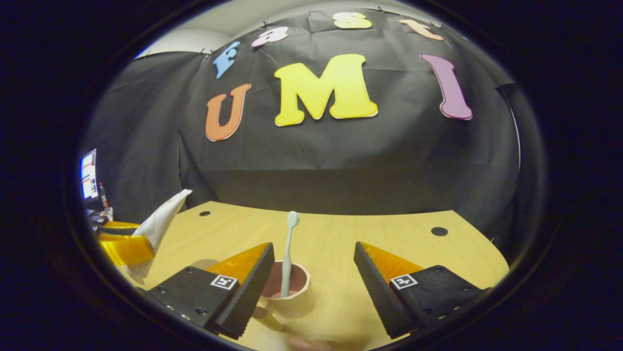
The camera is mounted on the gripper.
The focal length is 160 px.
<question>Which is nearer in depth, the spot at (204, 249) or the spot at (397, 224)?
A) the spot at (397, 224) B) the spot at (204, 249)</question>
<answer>B</answer>
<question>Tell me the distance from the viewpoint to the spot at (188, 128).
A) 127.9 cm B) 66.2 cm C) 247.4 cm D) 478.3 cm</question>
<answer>B</answer>
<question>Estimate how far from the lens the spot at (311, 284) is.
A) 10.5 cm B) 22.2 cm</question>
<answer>B</answer>
